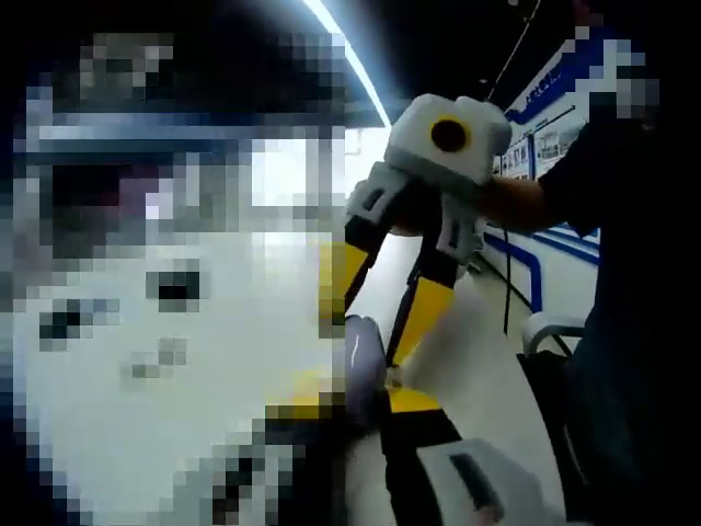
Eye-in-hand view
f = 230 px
Is the surface at (383, 89) in excess of 4.8 metres from the lens?
Answer:
no
Determine the distance from the surface at (458, 401) to the surface at (533, 336).
Answer:
0.38 metres
Is the surface at (515, 157) nearer the camera than the surface at (533, 336), or is it the reverse?
Answer:
the surface at (533, 336)
I want to know how far the surface at (395, 79) is from the camera.
Answer:
2.47 metres
What's the depth of the surface at (190, 410) in this frame?
Answer:
0.09 metres
Along the optical axis, what's the offset from the surface at (458, 401) to the surface at (527, 164)?
Answer:
1.77 metres
Any idea how far the surface at (395, 79) is from the surface at (527, 164)?
Answer:
2.20 metres
Estimate how far the surface at (515, 157) lies from the surface at (190, 410) in the physical scene.
Answer:
3.32 metres
